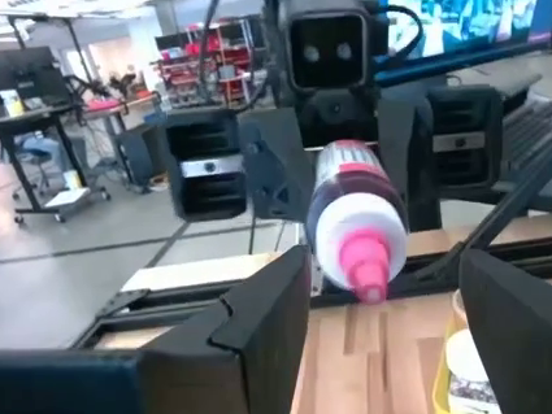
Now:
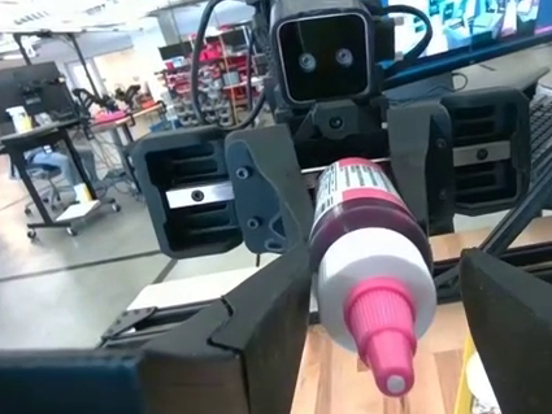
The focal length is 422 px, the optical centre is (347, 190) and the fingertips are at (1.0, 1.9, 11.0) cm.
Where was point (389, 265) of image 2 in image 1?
[373, 219]
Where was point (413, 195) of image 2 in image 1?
[397, 174]
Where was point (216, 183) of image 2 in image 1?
[227, 157]
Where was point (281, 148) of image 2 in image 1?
[288, 128]
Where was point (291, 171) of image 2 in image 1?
[295, 148]
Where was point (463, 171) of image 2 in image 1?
[443, 158]
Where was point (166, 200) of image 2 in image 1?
[182, 170]
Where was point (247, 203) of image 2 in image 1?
[256, 174]
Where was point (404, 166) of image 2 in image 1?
[390, 149]
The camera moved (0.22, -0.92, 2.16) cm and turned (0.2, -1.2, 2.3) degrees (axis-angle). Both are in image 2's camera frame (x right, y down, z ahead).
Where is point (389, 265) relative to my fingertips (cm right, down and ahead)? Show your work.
Same point in image 1: (373, 219)
Lens distortion: small
With the camera's turn undone = (373, 219) rotated by (-0.2, 1.2, -2.3) degrees = (383, 219)
Parallax in y = 219 - 265 = -46 px
Pixels from centre = 219 - 190 = 29 px
Depth = (focal length · move down - pixels from centre · move ahead) / parallax = (422 · (-0.92) - 29 · 2.16) / (-46) = (-388.24 - 62.64) / (-46) = -450.88 / (-46) = 9.8 cm
Right of the camera = (x - centre x) · depth / focal length = (389 - 347) · 9.8 / 422 = 1.0 cm
Down from the camera = (y - centre y) · depth / focal length = (265 - 190) · 9.8 / 422 = 1.7 cm
From the fingertips = (right, down, depth) - fingertips = (1.0, 1.7, 9.8) - (1.0, 1.9, 11.0) = (0.0, -0.2, -1.2) cm
Between the fingers? yes
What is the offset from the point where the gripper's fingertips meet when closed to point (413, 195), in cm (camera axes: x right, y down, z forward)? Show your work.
Same point in image 1: (397, 174)
Lens distortion: small
With the camera's turn undone = (397, 174) rotated by (-0.2, 1.2, -2.3) degrees = (405, 173)
Parallax in y = 173 - 195 = -22 px
Pixels from centre = 173 - 190 = -17 px
Depth = (focal length · move down - pixels from centre · move ahead) / parallax = (422 · (-0.92) - (-17) · 2.16) / (-22) = (-388.24 - (-36.72)) / (-22) = -351.52 / (-22) = 16.0 cm
Right of the camera = (x - centre x) · depth / focal length = (413 - 347) · 16.0 / 422 = 2.5 cm
Down from the camera = (y - centre y) · depth / focal length = (195 - 190) · 16.0 / 422 = 0.2 cm
From the fingertips = (right, down, depth) - fingertips = (2.5, 0.2, 16.0) - (1.0, 1.9, 11.0) = (1.5, -1.7, 5.0) cm
Between the fingers? no
